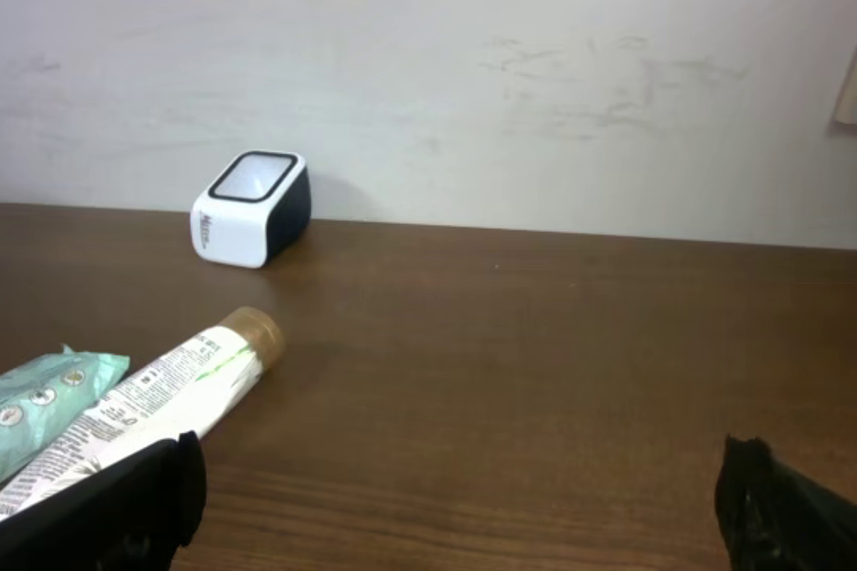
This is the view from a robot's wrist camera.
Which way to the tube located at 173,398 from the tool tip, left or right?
The answer is left.
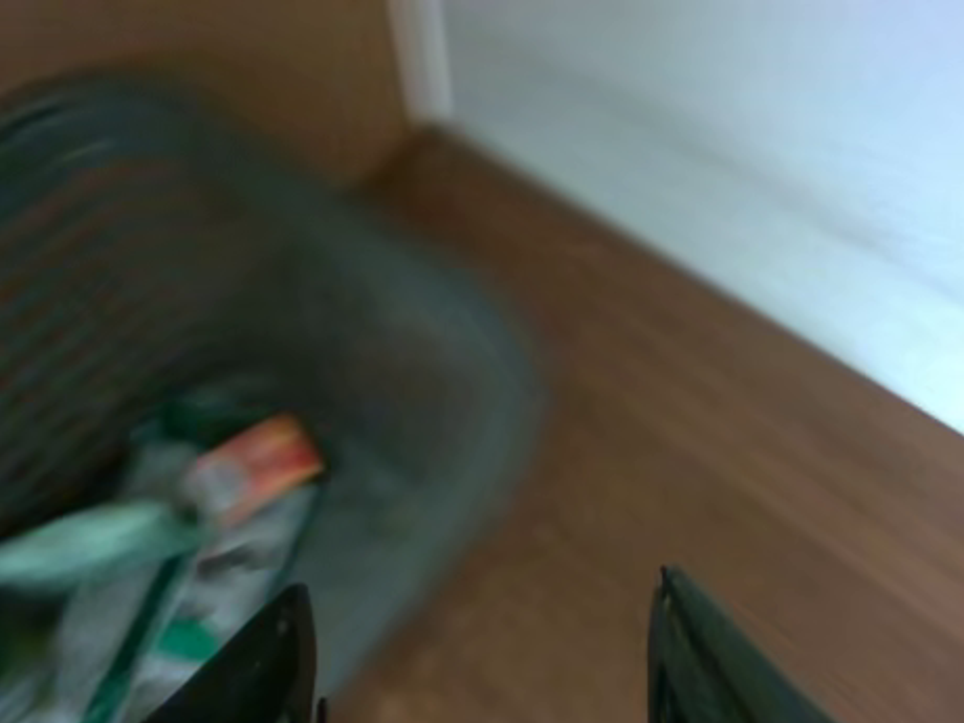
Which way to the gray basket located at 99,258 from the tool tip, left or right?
The answer is left.
